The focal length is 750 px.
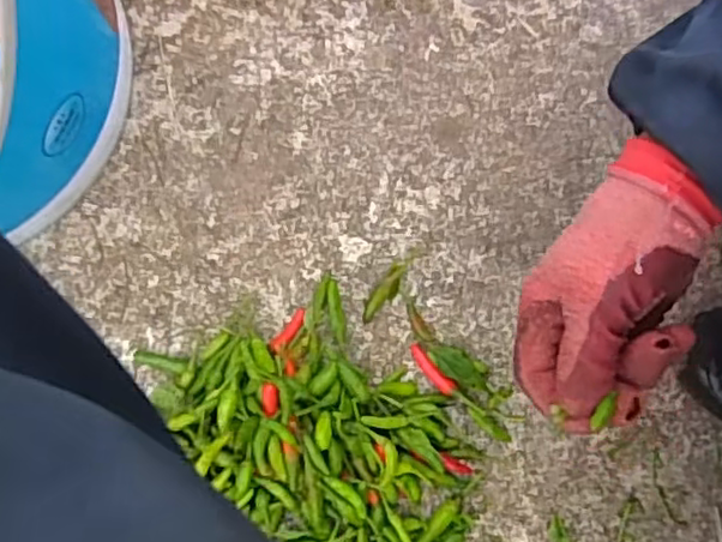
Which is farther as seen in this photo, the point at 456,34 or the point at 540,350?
the point at 456,34

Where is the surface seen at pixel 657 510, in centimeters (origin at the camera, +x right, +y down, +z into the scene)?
(18.9, 15.2, 47.6)

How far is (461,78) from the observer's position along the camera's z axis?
0.498 meters

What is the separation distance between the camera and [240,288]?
48.8cm

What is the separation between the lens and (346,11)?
503 mm

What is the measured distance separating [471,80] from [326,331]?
0.192 meters

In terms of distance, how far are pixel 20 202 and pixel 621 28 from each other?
1.322 ft

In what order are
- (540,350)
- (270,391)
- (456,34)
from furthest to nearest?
(456,34) > (270,391) > (540,350)

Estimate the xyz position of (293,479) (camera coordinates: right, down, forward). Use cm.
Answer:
(-4.1, 12.5, 44.8)

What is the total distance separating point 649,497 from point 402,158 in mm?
269

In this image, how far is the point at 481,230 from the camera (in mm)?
490

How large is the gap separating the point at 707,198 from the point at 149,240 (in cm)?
33.0

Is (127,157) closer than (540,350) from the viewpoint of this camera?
No

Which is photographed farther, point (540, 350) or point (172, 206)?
point (172, 206)

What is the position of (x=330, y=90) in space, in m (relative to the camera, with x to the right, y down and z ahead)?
(-0.020, -0.120, 0.496)

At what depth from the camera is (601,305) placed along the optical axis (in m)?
0.332

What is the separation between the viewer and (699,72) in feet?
1.073

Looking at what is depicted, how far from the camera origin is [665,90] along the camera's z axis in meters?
0.334

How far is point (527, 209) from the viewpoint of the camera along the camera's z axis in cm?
49.3

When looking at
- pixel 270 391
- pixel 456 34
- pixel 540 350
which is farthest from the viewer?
pixel 456 34

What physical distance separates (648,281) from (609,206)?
0.124 feet

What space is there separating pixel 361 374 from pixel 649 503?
0.660 feet

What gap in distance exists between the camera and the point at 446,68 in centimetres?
49.9
